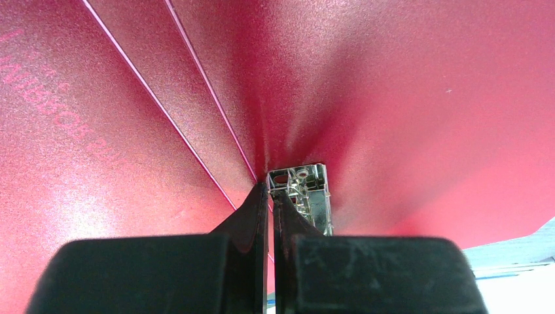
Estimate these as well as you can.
Where in the image do you see a clip, and how far from the camera (in centimetres)? Don't guess: give "skip" if it isn't shown.
x=306, y=197, 14.5 centimeters

Length of the straight line joining the surface at x=276, y=26 and the surface at x=254, y=147? (Unit: centimetres)
5.1

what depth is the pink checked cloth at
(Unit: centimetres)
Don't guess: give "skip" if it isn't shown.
skip

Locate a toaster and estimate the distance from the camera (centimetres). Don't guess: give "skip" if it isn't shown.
skip

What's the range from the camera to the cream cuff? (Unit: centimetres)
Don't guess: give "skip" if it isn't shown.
skip

Measure the surface at x=33, y=125 to the surface at x=314, y=50, straight line. (Unit: centimetres)
9.5

